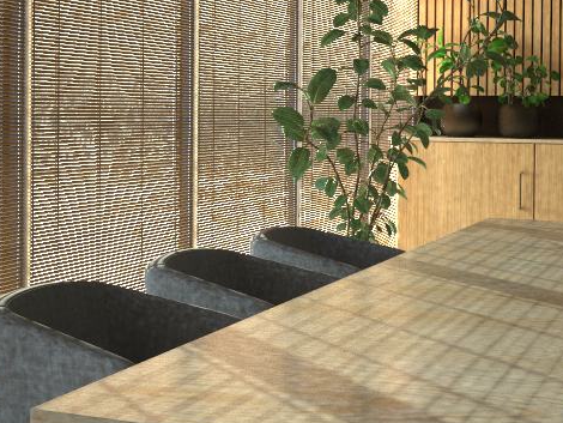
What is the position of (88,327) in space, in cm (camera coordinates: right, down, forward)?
(-61, 36, 342)

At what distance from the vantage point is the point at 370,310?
2975 mm

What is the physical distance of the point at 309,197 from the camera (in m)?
7.30

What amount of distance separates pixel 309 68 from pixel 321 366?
5034mm

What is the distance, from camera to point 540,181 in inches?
341

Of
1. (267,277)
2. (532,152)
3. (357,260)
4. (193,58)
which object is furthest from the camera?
(532,152)

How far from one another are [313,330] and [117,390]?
27.8 inches

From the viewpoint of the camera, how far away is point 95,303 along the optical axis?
11.3ft

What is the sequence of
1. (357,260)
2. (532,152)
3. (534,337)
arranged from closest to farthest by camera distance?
(534,337) < (357,260) < (532,152)

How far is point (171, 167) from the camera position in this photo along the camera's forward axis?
5509mm

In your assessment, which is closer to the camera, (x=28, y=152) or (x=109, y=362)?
(x=109, y=362)

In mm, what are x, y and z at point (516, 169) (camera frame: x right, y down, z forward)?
(1944, -346, 8724)

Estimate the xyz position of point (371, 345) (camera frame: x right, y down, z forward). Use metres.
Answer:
(0.21, 0.32, 2.54)

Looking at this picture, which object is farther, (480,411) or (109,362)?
(109,362)

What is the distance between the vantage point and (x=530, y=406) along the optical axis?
2.02m

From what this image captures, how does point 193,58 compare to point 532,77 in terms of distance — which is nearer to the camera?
point 193,58

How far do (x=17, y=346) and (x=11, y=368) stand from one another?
7cm

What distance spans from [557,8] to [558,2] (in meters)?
0.05

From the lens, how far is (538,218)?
8.69 metres

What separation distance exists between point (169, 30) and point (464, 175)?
393cm

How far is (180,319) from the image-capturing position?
341 cm

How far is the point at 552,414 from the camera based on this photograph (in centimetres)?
197

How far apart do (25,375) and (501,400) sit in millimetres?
1418
